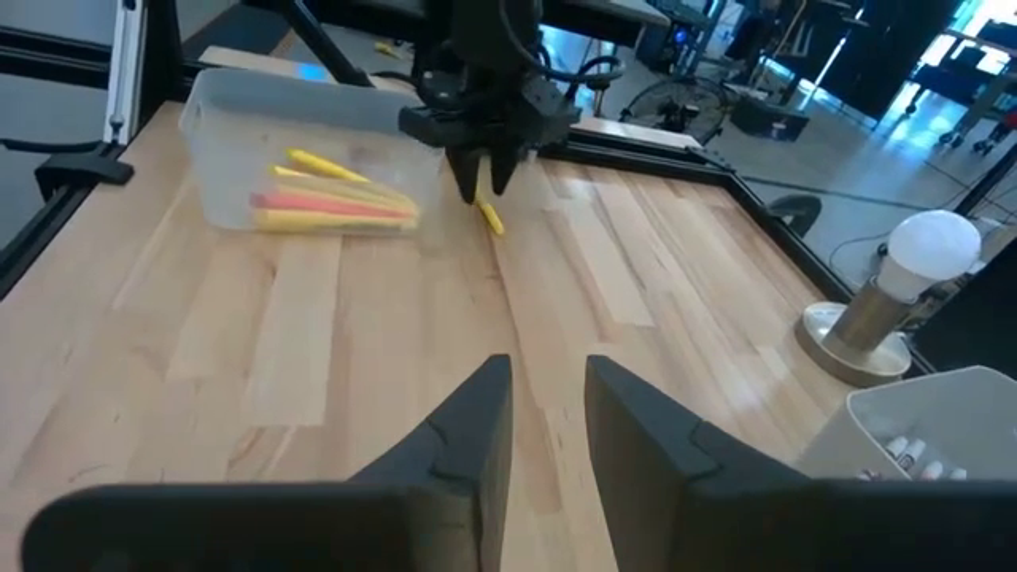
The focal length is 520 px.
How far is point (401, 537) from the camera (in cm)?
3.6
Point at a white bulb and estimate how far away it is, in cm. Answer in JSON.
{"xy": [933, 245], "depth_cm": 40.3}
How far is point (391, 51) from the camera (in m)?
0.878
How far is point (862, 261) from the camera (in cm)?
264.4
